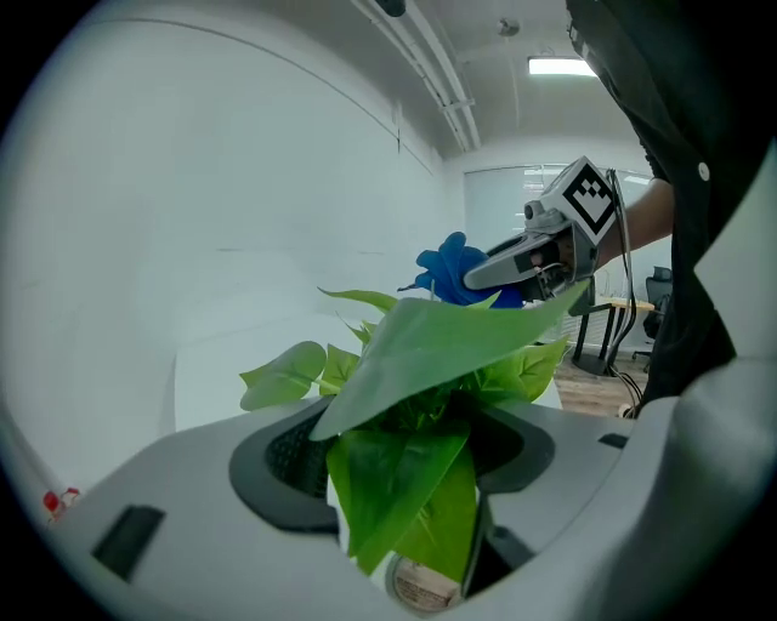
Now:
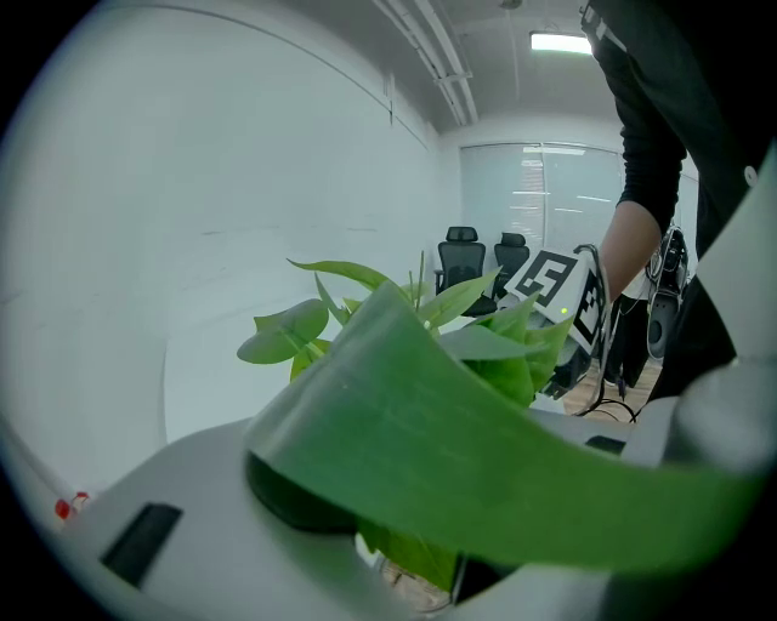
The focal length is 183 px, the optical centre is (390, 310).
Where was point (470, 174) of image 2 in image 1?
[473, 198]
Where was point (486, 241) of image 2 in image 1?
hidden
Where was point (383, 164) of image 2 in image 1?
[390, 190]
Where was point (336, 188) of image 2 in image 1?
[347, 214]
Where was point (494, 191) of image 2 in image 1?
[497, 213]
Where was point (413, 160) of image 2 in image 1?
[419, 186]
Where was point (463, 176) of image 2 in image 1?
[466, 200]
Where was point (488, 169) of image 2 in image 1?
[491, 192]
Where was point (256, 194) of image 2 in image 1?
[272, 217]
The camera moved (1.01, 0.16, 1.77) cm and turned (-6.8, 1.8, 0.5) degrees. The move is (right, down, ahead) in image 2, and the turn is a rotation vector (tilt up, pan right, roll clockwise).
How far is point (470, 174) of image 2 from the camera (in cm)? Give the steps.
In image 1: (473, 198)
Lens distortion: too large to triangulate
Estimated depth ~ 205.1 cm
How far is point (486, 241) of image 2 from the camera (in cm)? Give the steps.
In image 1: hidden, so can't triangulate
Estimated depth ~ 227.1 cm
